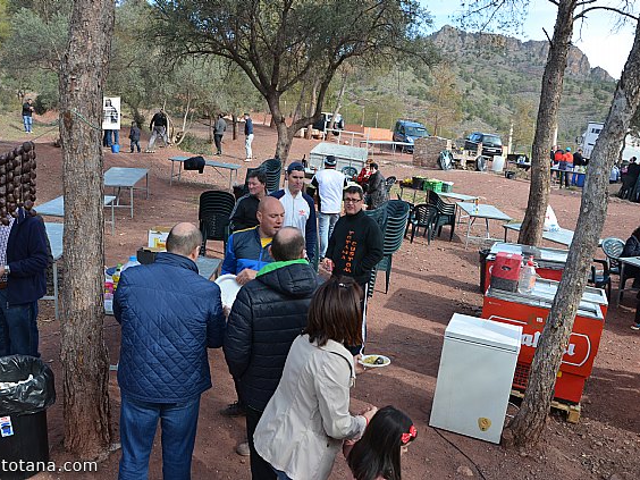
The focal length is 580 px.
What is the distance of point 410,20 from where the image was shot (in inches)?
541

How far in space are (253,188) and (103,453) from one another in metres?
3.00

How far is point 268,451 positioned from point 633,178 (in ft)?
78.9

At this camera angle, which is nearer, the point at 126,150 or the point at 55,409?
the point at 55,409

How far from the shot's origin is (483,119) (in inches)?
2797

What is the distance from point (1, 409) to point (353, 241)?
3.08 m

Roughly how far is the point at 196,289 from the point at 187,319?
0.16m

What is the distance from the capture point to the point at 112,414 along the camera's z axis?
4.33 m

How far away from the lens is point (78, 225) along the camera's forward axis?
138 inches

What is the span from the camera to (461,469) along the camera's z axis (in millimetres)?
4171

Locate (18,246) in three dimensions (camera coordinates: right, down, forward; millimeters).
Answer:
(-2217, 50, 4223)

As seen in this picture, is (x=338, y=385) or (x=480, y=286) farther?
(x=480, y=286)

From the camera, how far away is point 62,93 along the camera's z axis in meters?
3.39

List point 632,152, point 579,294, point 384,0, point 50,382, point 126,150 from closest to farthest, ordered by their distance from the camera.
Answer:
point 50,382 < point 579,294 < point 384,0 < point 126,150 < point 632,152

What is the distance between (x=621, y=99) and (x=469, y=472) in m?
2.83

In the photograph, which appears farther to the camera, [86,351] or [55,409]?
[55,409]

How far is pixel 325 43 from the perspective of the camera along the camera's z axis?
1377 cm

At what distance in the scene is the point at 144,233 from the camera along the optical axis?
10.6 metres

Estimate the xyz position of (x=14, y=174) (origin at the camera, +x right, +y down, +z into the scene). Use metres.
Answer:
(-2.38, -0.51, 4.47)

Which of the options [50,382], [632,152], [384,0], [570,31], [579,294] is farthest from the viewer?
[632,152]

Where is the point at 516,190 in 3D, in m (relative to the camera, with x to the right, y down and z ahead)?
(7.72, -1.96, 22.86)

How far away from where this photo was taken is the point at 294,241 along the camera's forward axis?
3.02 meters

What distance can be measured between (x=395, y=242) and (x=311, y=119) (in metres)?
6.51
